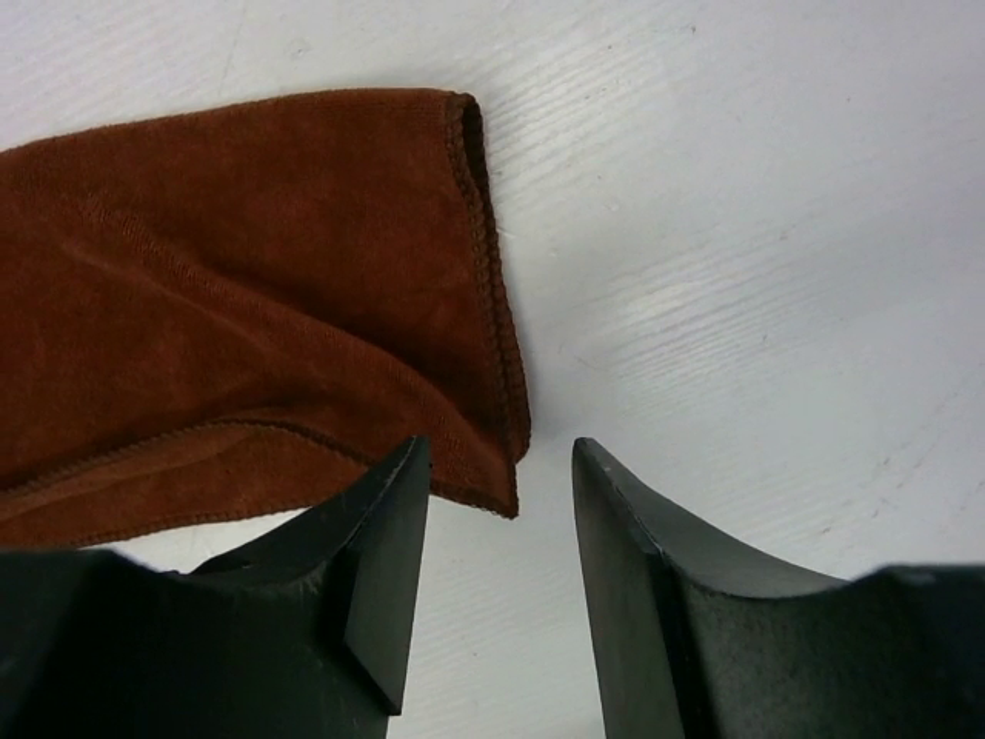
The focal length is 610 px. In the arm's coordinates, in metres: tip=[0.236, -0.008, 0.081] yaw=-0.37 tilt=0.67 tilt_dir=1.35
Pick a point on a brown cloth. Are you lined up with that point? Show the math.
Brown cloth: at (254, 296)
Spot straight below the gripper: (523, 386)
Gap right in the picture ≈ -0.093 m
Gap up in the picture ≈ 0.033 m
Picture right, in the arm's axes = (cos(yaw), sin(yaw)) = (cos(-0.37), sin(-0.37)) = (0.932, -0.362)
Picture up, in the arm's axes = (-sin(yaw), cos(yaw)) = (0.362, 0.932)
Move = gap right × picture right + gap up × picture up = -0.093 × (0.932, -0.362) + 0.033 × (0.362, 0.932) = (-0.075, 0.064) m
New position = tip + move = (0.236, -0.008) + (-0.075, 0.064) = (0.161, 0.056) m
Distance to move = √((-0.075)² + 0.064²) = 0.099 m
Lined up (within 0.02 m)? 0.099 ≥ 0.02, so no
